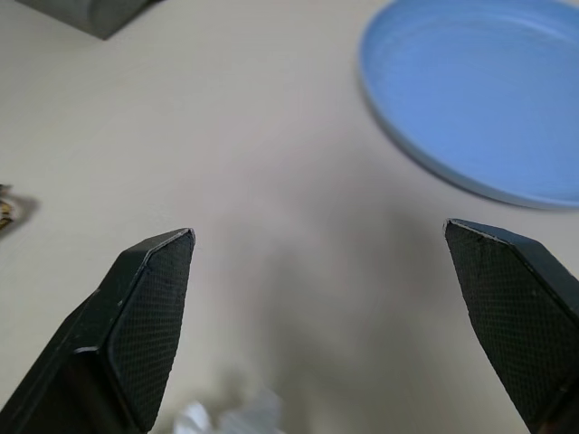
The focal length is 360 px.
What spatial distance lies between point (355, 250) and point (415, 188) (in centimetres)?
5.1

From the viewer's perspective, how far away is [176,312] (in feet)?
0.283

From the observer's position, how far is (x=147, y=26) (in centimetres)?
26.8

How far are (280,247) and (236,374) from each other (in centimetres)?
5.8

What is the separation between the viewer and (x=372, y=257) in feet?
0.537

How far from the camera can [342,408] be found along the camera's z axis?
0.434 ft

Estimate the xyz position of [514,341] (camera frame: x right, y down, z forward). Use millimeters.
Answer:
(46, 25, 71)

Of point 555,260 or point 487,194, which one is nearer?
point 555,260

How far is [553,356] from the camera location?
0.199ft

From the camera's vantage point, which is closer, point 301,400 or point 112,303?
point 112,303

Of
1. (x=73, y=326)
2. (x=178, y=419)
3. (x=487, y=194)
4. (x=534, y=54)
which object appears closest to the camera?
(x=73, y=326)

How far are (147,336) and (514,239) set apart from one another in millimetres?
79

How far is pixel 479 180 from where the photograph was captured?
0.173 meters

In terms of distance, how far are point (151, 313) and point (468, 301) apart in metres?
0.075

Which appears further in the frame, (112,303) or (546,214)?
(546,214)

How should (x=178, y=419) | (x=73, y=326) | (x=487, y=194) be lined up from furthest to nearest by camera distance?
1. (x=487, y=194)
2. (x=178, y=419)
3. (x=73, y=326)

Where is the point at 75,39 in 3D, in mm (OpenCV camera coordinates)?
(-153, -129, 258)

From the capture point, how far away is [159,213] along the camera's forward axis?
0.175 meters

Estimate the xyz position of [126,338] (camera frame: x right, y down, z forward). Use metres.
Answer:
(-0.028, 0.021, 0.062)

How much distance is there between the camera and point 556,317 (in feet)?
0.197

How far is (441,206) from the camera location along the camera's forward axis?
0.596 ft

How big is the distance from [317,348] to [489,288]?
0.269ft

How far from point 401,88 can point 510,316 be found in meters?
0.184
